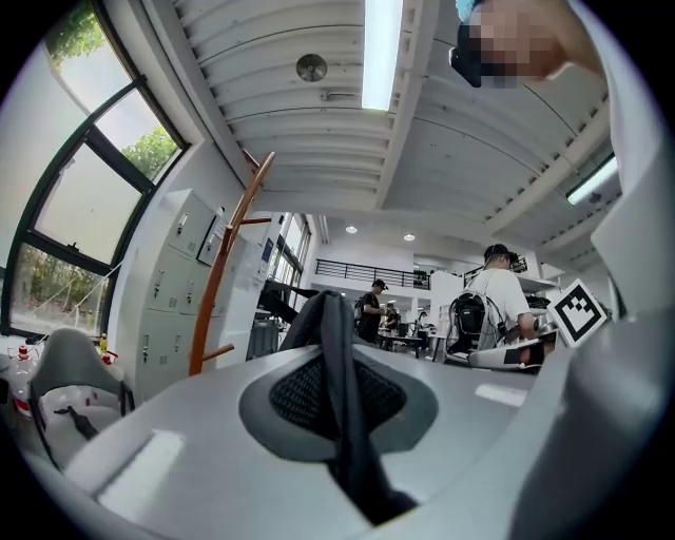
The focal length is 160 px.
(1) Give the pixel coordinates of a coat rack. Format: JSON
Solution: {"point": [214, 283]}
(2) I need to know which of the spot at pixel (218, 209) and the spot at pixel (283, 185) is farther from the camera. Format: JSON
Solution: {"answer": "spot at pixel (283, 185)"}
